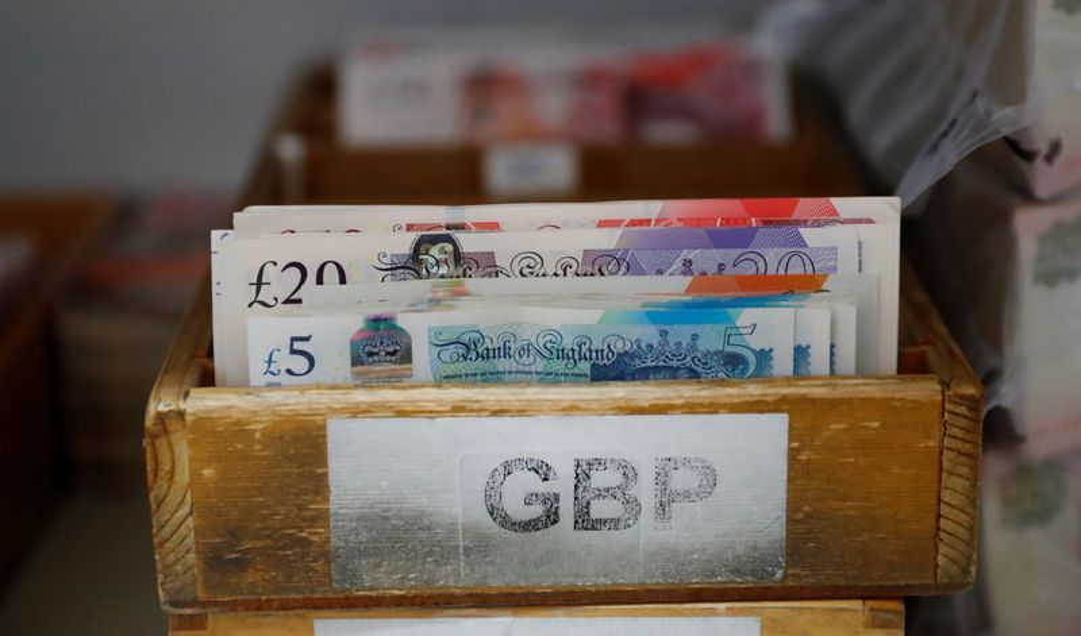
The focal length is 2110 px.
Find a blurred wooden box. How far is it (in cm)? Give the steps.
Pixel: (601, 165)
Edge pixels: (261, 160), (856, 165)
Span in the image = √((856 − 261)² + (165 − 160)²) = 595 px
Real span ≈ 19.7 cm
Distance = focal length × real span / span in the image = 2110 × 19.7 / 595 = 69.9 cm
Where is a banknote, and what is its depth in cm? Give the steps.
Pixel: (562, 214)
Edge pixels: (233, 224), (897, 208)
Span in the image = √((897 − 233)² + (224 − 208)²) = 664 px
Real span ≈ 15.4 cm
Distance = focal length × real span / span in the image = 2110 × 15.4 / 664 = 48.9 cm
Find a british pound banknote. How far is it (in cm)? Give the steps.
Pixel: (569, 269)
Edge pixels: (212, 263), (893, 269)
Span in the image = √((893 − 212)² + (269 − 263)²) = 681 px
Real span ≈ 15.6 cm
Distance = focal length × real span / span in the image = 2110 × 15.6 / 681 = 48.3 cm
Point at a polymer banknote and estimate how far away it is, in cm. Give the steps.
Pixel: (523, 346)
Edge pixels: (252, 350), (791, 342)
Span in the image = √((791 − 252)² + (350 − 342)²) = 539 px
Real span ≈ 12.1 cm
Distance = focal length × real span / span in the image = 2110 × 12.1 / 539 = 47.4 cm
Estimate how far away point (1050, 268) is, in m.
0.510
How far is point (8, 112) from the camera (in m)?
0.802
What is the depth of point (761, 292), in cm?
48.3
